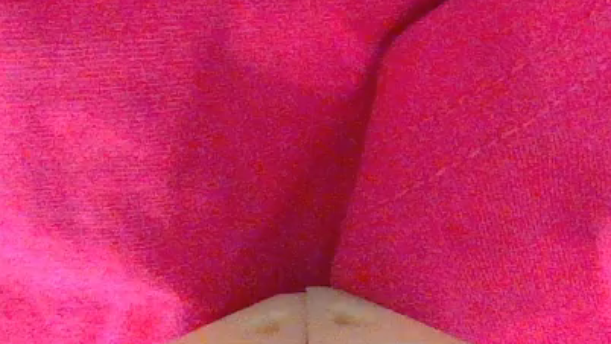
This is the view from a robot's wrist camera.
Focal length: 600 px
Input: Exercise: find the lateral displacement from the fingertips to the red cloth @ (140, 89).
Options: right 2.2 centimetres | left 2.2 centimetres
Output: left 2.2 centimetres
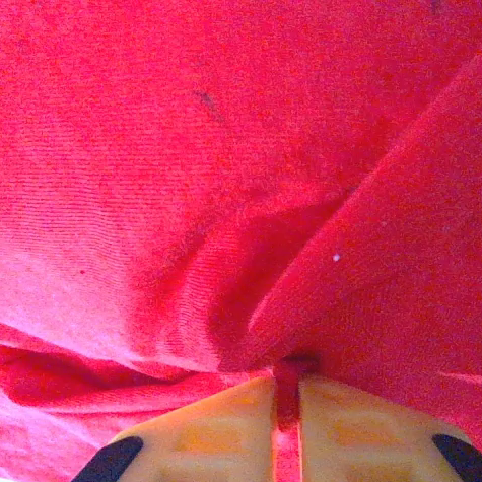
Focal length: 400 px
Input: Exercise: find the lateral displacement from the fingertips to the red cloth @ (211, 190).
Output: Left 1.3 centimetres.
